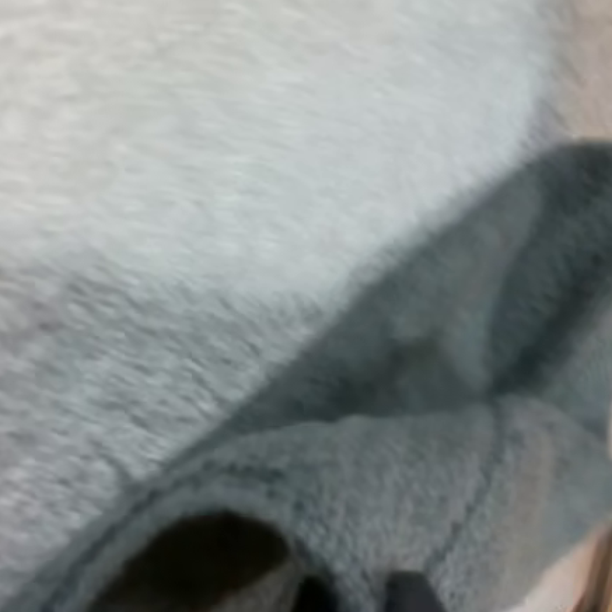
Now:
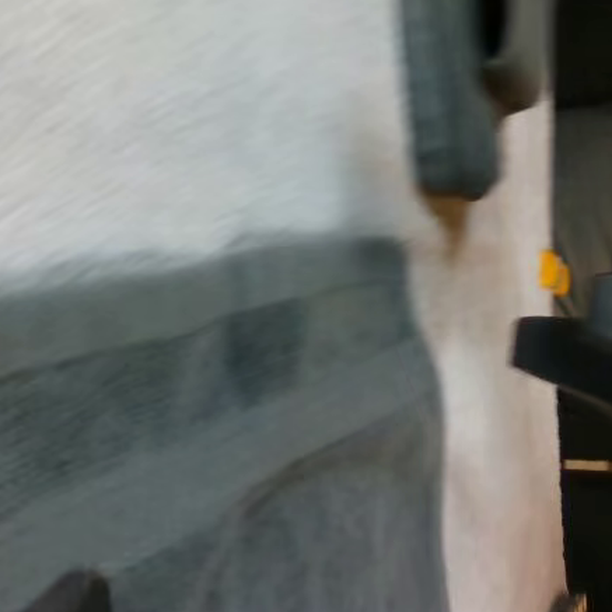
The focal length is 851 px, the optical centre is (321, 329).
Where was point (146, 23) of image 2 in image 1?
out of view
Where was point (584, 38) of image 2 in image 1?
out of view
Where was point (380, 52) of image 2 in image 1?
out of view
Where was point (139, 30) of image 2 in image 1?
out of view
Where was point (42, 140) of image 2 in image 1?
out of view
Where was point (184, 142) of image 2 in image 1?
out of view
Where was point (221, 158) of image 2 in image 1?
out of view
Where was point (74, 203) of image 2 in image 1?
out of view
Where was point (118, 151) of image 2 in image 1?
out of view
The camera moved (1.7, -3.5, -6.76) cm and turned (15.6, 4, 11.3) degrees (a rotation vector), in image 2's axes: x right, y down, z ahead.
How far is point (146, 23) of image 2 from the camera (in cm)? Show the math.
Same point in image 1: out of view, so can't triangulate
Depth: about 22.6 cm
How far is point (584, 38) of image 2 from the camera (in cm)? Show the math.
Same point in image 1: out of view, so can't triangulate
Depth: about 121.7 cm
